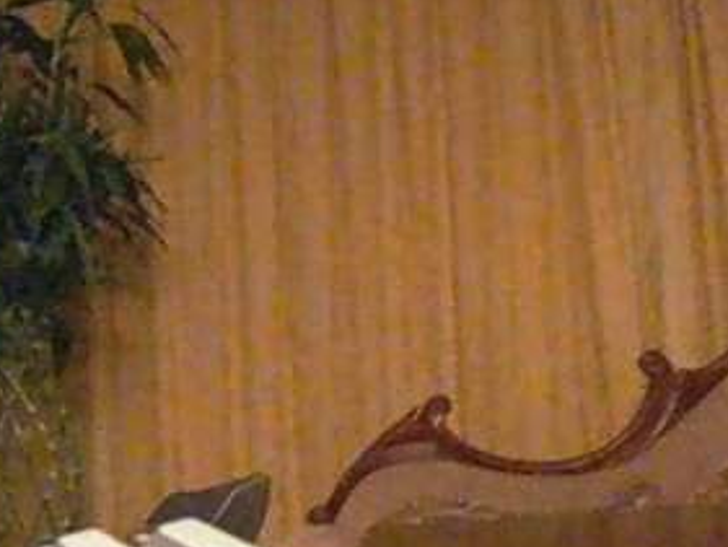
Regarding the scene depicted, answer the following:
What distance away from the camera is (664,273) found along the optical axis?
310.4 centimetres

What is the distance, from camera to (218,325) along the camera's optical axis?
10.484ft

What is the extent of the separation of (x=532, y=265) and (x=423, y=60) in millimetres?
726

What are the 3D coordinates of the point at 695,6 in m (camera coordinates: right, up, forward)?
(1.058, 0.852, 3.150)

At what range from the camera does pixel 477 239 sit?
124.12 inches

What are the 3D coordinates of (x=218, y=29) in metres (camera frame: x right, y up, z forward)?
(-0.447, 0.764, 3.240)

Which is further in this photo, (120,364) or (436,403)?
(120,364)

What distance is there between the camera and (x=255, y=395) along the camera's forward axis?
3180 mm

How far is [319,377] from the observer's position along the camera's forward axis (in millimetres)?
3170

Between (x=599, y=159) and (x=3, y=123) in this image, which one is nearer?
(x=3, y=123)

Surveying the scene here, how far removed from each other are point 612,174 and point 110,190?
1.51 metres

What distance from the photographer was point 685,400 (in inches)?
101.68

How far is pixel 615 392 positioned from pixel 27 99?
1.86 meters

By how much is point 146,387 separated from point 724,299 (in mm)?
1800

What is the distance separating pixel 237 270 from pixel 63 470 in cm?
84.8

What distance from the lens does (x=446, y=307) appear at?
3.15 metres

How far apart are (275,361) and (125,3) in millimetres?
1205

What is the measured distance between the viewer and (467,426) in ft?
10.18

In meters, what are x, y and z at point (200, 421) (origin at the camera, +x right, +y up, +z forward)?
(-0.490, -0.450, 3.186)

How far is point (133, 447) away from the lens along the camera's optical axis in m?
3.19
